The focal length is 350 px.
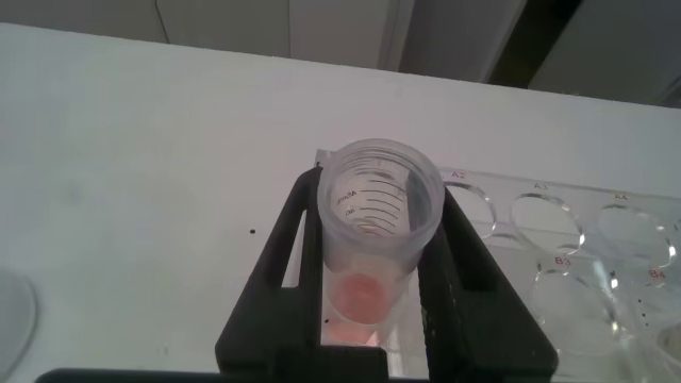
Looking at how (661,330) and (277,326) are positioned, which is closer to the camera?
(277,326)

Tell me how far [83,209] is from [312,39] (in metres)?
0.651

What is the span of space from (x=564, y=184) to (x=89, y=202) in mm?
306

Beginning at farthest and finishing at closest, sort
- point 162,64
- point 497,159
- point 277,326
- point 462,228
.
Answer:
point 162,64, point 497,159, point 462,228, point 277,326

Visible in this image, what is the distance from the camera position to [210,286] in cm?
17.9

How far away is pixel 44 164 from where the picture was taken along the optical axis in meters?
0.214

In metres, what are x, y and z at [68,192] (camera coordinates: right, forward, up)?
(-0.161, 0.204, 0.002)

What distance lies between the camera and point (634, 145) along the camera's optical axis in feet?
0.888

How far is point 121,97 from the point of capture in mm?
252

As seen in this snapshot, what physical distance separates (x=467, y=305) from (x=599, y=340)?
0.152 metres

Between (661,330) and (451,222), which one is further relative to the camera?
(661,330)

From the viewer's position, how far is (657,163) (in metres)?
0.262

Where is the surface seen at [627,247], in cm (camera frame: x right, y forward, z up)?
(17.9, 21.2, -3.2)

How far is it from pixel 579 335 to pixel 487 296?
0.141 m

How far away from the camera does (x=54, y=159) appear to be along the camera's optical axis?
0.217 meters

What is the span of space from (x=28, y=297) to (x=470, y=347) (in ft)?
0.673

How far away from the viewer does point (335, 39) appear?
739 mm

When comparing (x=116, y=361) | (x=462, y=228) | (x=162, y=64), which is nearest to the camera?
(x=462, y=228)

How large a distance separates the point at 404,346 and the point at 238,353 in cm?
12.6

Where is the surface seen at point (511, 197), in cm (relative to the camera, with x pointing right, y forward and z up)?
(11.6, 23.0, -0.1)

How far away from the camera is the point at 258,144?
0.238 metres

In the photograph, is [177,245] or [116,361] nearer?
[116,361]

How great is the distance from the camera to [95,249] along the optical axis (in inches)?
7.29
